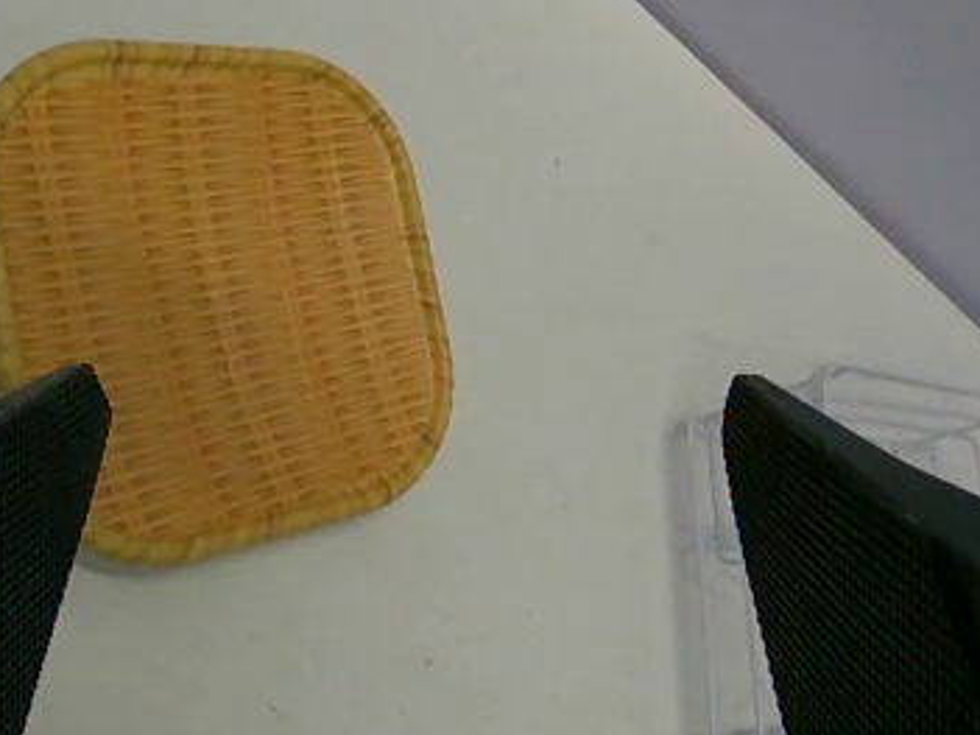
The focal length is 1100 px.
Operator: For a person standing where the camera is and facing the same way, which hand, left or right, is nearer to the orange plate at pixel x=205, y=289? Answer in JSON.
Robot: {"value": "left"}
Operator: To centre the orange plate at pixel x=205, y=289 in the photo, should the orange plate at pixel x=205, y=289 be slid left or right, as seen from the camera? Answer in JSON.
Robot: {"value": "right"}
